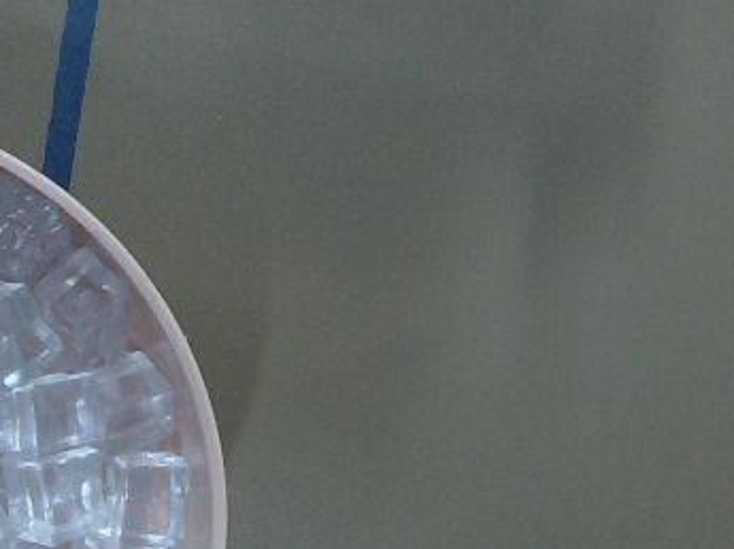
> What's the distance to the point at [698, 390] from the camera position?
It's about 35.5 centimetres away.
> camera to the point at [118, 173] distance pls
32.5 centimetres.
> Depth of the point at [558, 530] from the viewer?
Around 35.2 centimetres.
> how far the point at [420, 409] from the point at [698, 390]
About 9.8 centimetres apart.
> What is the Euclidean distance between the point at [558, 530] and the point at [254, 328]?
Approximately 12.8 centimetres.
